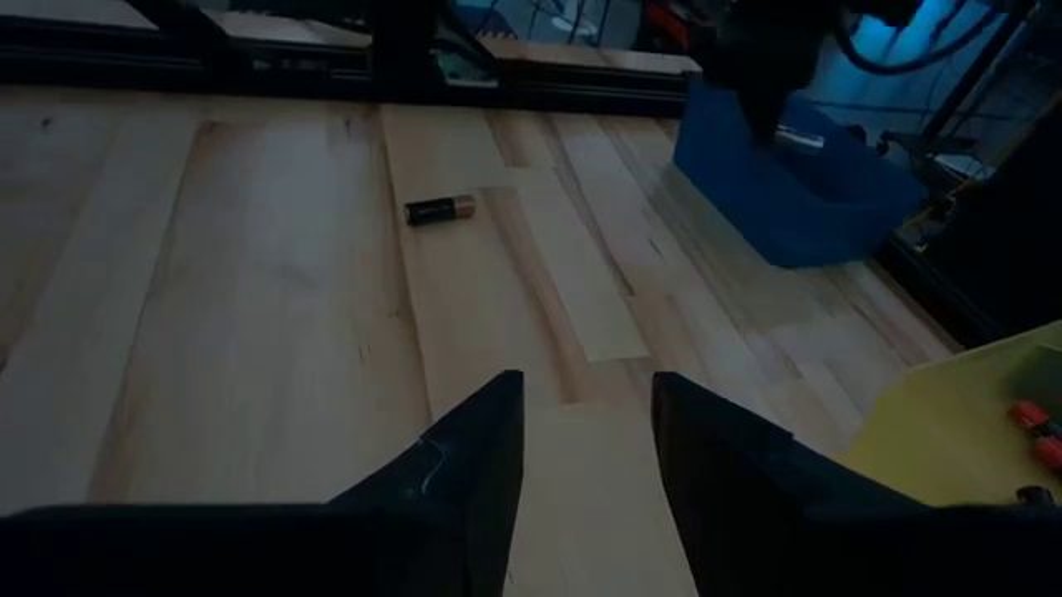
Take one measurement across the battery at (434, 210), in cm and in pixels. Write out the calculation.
Actual span ≈ 4.9 cm
Edges: (405, 215), (474, 205)
Apparent span = √((474 − 405)² + (215 − 205)²) = 70 px
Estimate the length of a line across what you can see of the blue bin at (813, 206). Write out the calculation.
Actual span ≈ 19.0 cm
Edges: (686, 108), (877, 245)
Apparent span = √((877 − 686)² + (245 − 108)²) = 235 px
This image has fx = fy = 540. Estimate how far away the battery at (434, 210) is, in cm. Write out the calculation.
Depth = focal length × actual span / apparent span = 540 × 4.9 / 70 = 37.8 cm
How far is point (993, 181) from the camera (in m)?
1.28
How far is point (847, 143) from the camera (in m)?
0.46
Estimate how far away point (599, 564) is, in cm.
22.9
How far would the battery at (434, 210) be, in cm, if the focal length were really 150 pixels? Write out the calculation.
Depth = focal length × actual span / apparent span = 150 × 4.9 / 70 = 10.5 cm
